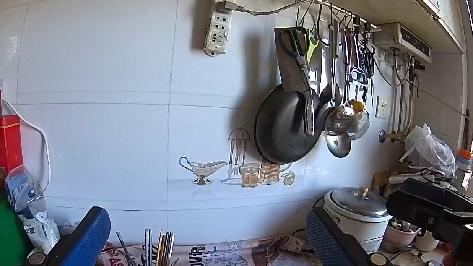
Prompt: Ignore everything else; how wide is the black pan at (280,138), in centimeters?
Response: Around 14.4 centimeters, I'd say.

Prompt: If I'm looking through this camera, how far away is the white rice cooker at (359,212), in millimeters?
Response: Somewhere near 559 millimeters.

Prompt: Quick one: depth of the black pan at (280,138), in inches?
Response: I'd estimate 23.2 inches.

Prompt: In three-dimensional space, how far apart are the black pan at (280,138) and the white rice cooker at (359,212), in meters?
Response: 0.332 meters or so.

